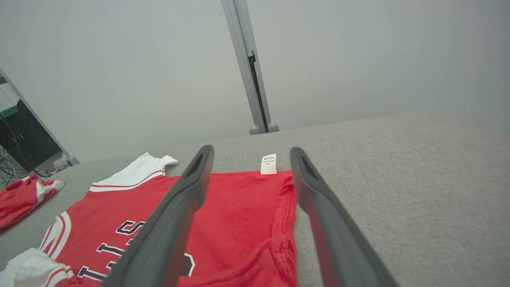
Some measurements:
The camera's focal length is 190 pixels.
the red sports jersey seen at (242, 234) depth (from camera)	220mm
